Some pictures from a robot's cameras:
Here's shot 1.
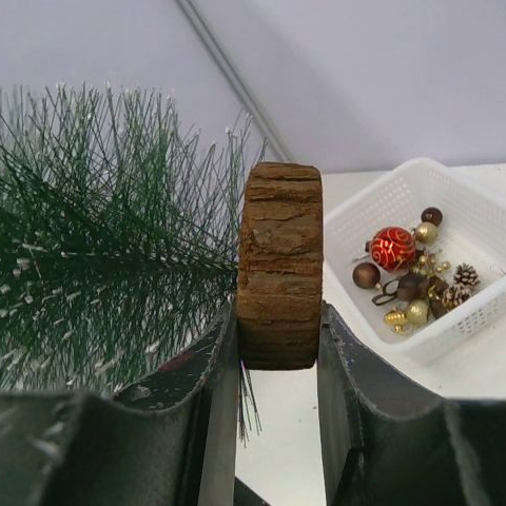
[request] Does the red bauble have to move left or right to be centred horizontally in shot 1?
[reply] left
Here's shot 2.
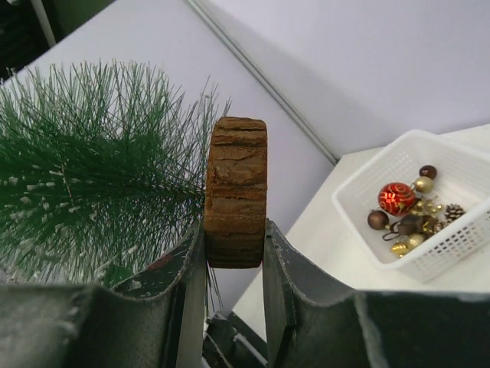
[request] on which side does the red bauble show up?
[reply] right
